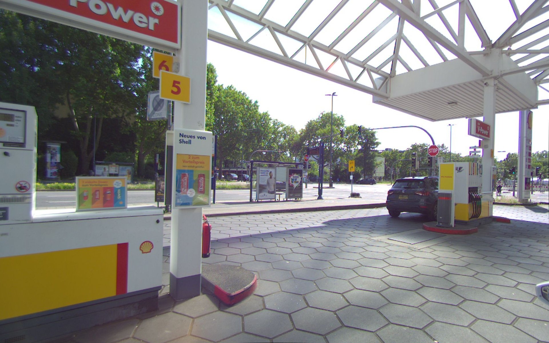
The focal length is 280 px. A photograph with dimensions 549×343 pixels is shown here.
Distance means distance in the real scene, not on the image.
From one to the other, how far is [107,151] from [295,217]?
39.0 metres

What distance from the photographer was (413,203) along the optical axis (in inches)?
381

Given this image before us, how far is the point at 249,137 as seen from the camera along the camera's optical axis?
59686 millimetres

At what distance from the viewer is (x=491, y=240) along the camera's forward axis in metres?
6.71

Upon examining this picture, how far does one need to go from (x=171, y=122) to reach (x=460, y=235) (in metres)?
7.34

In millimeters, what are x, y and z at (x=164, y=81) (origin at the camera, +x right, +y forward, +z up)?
(-1210, 3046, 954)

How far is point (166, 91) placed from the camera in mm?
3064

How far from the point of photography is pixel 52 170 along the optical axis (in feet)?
104

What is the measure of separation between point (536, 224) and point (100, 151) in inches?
1826

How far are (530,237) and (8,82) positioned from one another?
39.1m

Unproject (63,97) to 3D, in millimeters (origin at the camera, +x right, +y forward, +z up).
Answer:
(-23910, 31539, 8219)

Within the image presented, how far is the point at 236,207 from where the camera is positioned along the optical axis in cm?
1195

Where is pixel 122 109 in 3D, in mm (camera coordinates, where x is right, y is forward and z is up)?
(-20032, 36564, 8072)

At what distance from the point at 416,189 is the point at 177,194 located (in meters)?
8.93

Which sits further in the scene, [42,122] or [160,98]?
[42,122]

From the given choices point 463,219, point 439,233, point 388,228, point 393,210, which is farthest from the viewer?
point 393,210

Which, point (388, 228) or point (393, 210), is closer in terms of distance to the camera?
point (388, 228)

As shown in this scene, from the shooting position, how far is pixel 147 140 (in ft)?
129

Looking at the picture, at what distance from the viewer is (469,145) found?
77.7 feet

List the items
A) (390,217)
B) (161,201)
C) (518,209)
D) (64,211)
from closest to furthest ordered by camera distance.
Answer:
(64,211)
(161,201)
(390,217)
(518,209)

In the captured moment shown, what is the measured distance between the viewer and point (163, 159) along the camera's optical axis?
3.34 metres

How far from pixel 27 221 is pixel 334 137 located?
70.0m

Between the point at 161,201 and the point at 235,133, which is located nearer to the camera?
the point at 161,201
